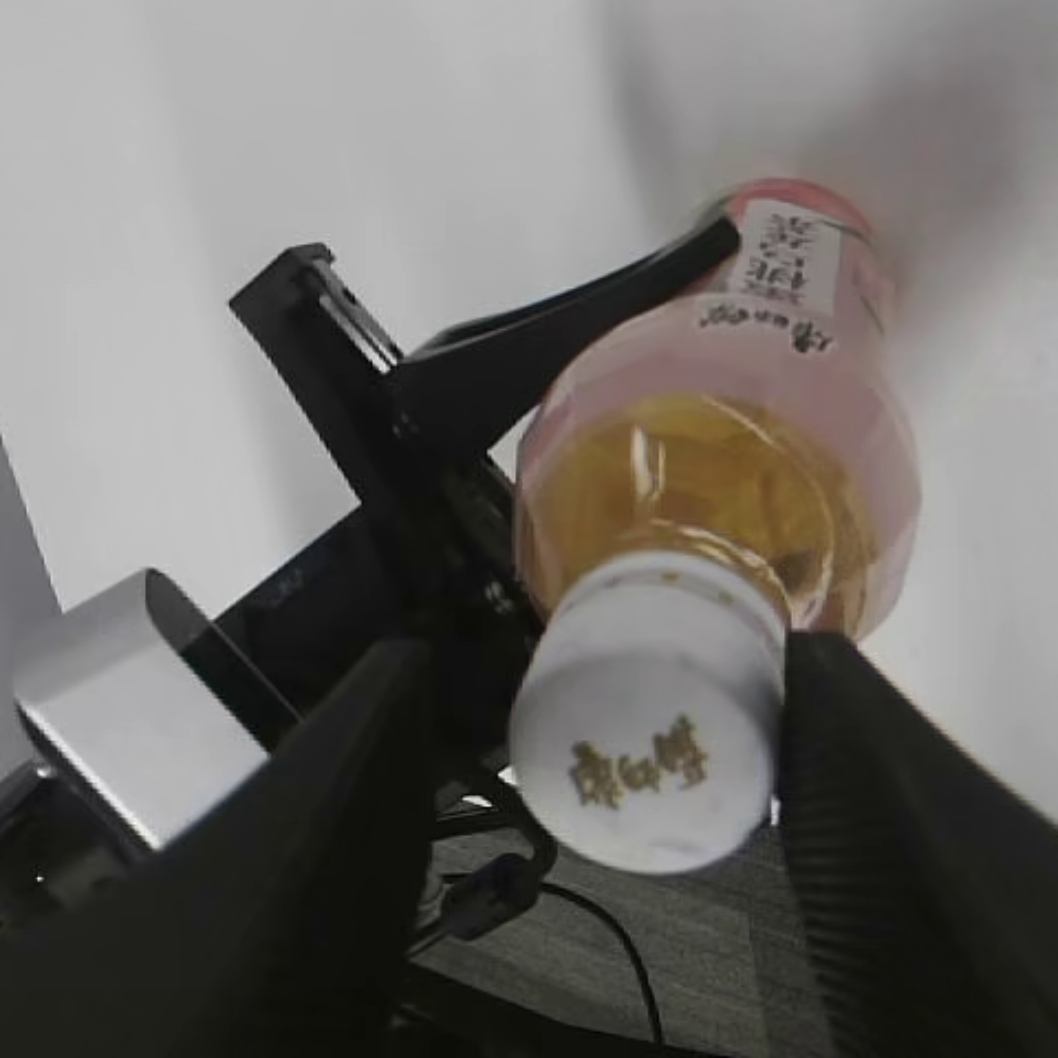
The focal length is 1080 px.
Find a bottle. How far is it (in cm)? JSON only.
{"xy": [724, 494], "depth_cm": 14.2}
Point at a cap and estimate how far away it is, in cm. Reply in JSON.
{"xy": [644, 721], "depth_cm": 11.1}
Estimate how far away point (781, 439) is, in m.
0.143
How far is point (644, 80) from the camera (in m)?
0.338
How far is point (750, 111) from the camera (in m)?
0.321
